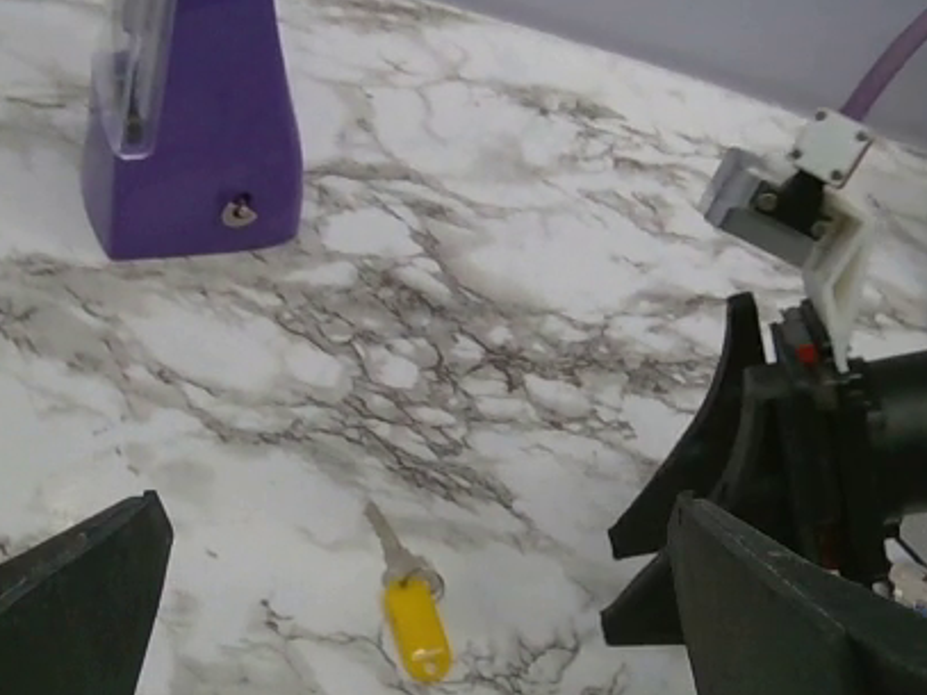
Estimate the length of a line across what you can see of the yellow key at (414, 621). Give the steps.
True size ≈ 4.7 cm
Edge pixels: (402, 580), (433, 682)
Size in pixels = √((433 − 402)² + (682 − 580)²) = 107 px
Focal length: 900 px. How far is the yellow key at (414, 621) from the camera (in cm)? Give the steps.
Depth = focal length × true size ÷ size in pixels = 900 × 4.7 ÷ 107 = 39.5 cm
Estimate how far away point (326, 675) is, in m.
0.383
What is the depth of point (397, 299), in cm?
50.6
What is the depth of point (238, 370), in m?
0.452
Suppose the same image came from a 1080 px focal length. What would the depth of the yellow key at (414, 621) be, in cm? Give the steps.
Depth = focal length × true size ÷ size in pixels = 1080 × 4.7 ÷ 107 = 47.4 cm
